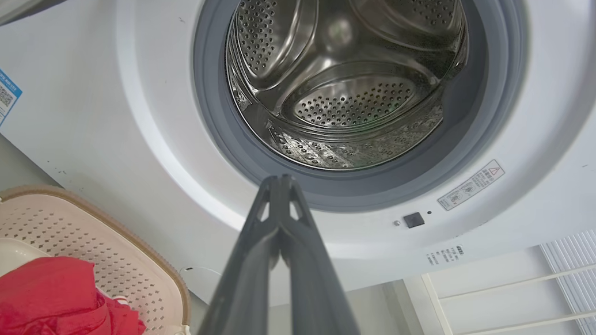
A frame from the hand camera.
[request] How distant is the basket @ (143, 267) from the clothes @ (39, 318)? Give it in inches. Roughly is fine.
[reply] 5 in
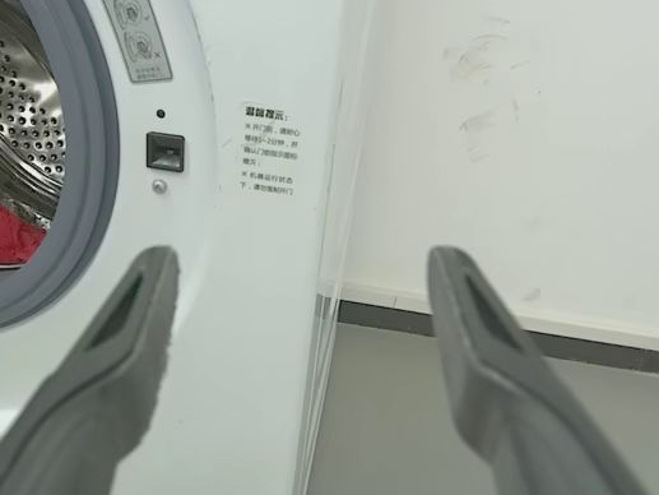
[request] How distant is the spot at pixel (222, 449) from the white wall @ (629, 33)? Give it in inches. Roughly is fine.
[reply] 29 in
